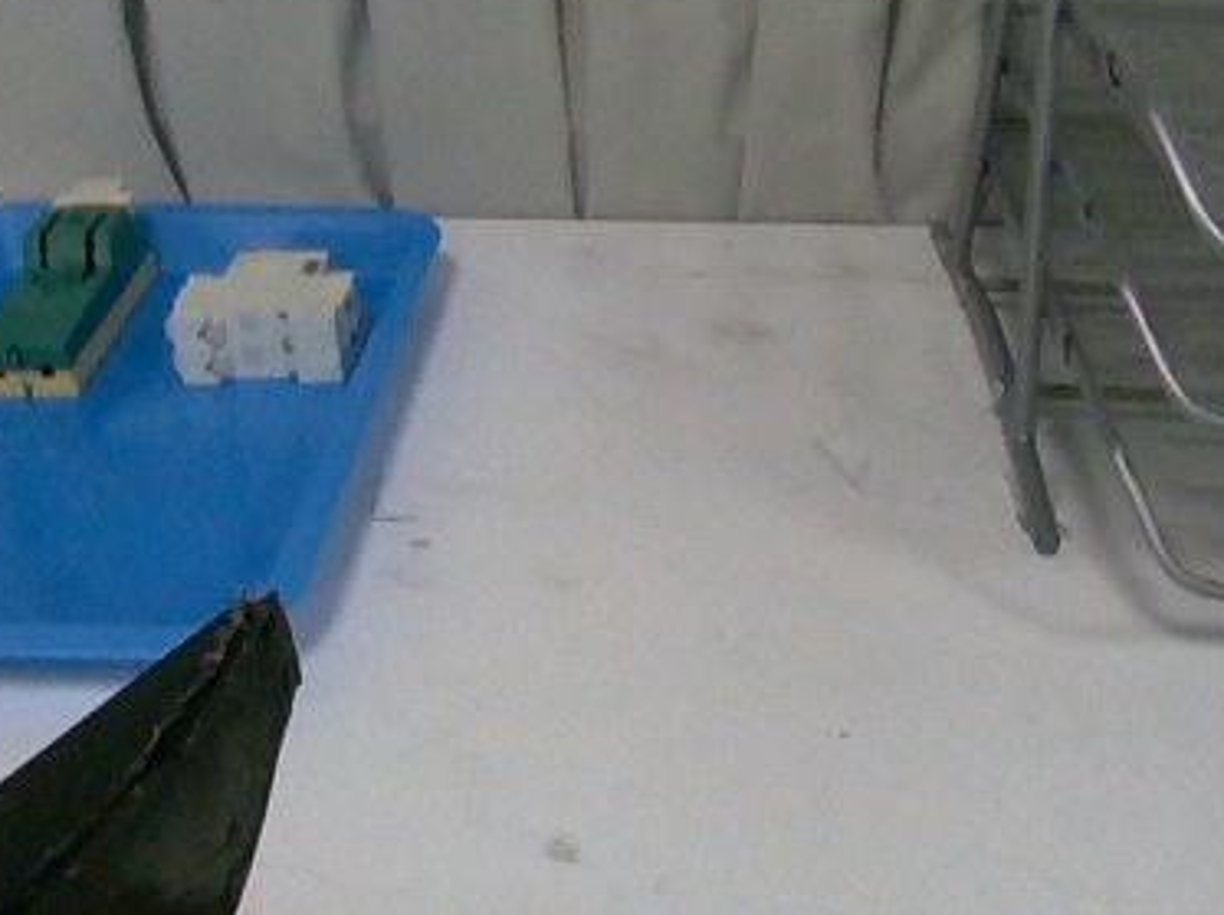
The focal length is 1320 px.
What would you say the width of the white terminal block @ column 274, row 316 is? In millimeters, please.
84 mm
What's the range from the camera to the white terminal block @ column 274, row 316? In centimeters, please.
59.1 cm
